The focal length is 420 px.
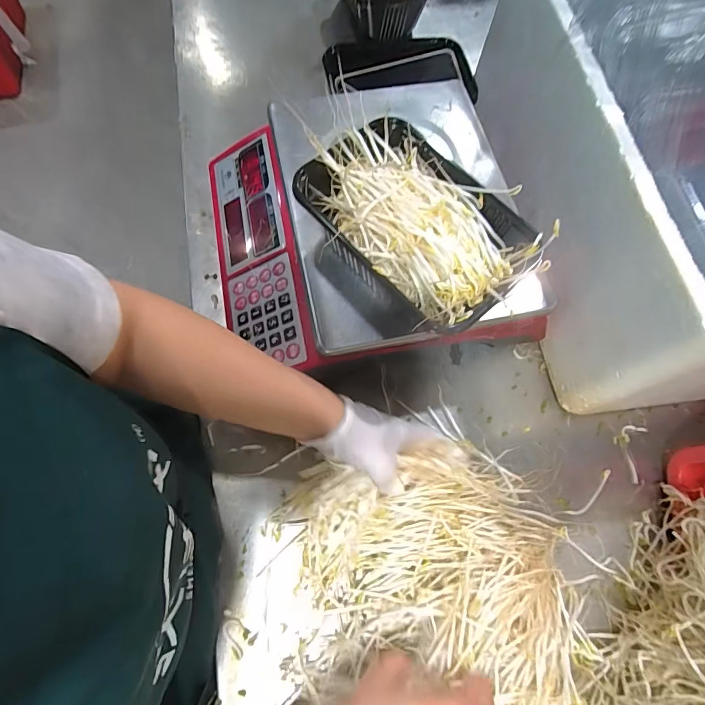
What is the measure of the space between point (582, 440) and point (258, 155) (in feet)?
1.564

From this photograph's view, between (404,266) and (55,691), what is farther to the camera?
(404,266)

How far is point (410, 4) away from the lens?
574 millimetres

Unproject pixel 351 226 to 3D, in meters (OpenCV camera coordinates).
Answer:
(-0.001, -0.101, 0.335)

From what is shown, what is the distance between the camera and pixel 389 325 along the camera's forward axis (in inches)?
14.02

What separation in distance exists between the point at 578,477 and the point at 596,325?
163 millimetres

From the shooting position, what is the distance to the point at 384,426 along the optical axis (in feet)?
1.151

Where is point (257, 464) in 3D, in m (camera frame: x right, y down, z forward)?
(-0.095, 0.112, 0.416)

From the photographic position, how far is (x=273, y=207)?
1.456ft

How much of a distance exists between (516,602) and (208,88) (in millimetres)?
737

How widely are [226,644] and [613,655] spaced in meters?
0.337

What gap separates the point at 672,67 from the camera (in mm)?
320

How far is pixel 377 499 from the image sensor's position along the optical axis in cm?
38.9

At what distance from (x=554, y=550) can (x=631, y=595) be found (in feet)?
0.249

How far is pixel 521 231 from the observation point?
32.6 cm

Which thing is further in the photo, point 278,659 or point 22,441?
point 278,659

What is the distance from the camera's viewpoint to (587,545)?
0.406m

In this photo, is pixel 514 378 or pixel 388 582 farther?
pixel 514 378

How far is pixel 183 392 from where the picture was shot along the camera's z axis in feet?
1.080

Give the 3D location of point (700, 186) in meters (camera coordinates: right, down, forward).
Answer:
(0.332, -0.158, 0.397)

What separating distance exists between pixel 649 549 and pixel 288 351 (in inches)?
15.68

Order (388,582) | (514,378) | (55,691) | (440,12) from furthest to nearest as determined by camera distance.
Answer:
(440,12) > (514,378) > (388,582) > (55,691)

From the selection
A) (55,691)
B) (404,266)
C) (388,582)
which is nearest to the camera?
(55,691)
